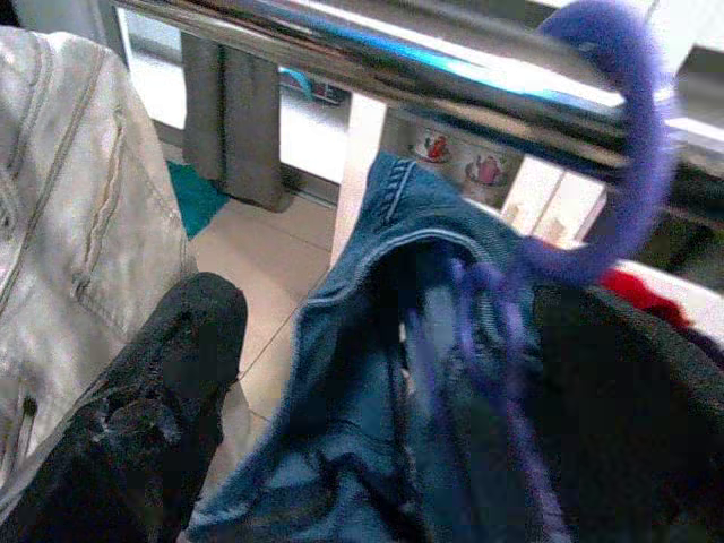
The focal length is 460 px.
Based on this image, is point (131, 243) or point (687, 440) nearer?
point (687, 440)

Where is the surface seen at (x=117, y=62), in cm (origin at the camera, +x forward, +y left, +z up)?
(34.2, 18.4, 15.4)

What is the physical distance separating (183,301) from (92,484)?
1.36 inches

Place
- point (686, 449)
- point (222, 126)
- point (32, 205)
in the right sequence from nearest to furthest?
point (686, 449) < point (32, 205) < point (222, 126)

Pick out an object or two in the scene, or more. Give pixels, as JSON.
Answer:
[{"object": "purple hanger", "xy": [648, 147]}]

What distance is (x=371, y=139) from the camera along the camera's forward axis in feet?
2.305

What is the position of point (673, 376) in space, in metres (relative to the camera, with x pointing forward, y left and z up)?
(0.064, -0.044, -0.016)

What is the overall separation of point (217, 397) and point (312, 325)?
0.073m

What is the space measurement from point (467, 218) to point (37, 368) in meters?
0.281

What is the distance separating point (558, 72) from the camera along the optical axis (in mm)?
84

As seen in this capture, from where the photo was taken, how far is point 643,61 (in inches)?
2.86

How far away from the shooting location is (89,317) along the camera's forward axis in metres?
0.311

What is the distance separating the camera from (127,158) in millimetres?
337

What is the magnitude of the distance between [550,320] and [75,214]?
0.307m

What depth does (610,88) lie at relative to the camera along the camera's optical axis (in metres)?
0.079

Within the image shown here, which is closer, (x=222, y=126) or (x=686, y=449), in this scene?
(x=686, y=449)

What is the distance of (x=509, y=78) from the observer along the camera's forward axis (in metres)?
0.088

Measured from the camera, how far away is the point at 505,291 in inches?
4.28
